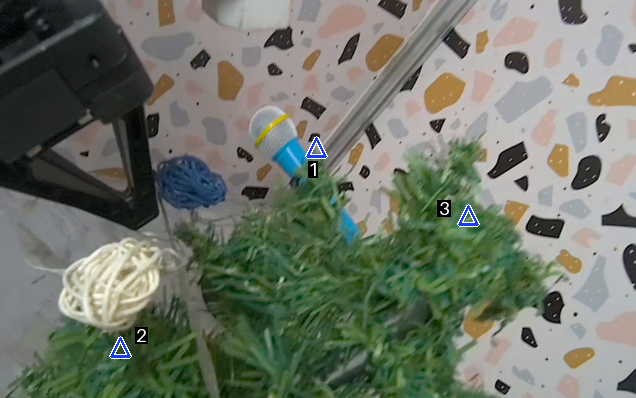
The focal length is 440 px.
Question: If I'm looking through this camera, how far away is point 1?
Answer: about 817 millimetres

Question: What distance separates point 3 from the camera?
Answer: about 168 millimetres

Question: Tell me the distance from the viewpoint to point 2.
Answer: about 173 millimetres

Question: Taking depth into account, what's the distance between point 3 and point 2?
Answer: about 147 millimetres

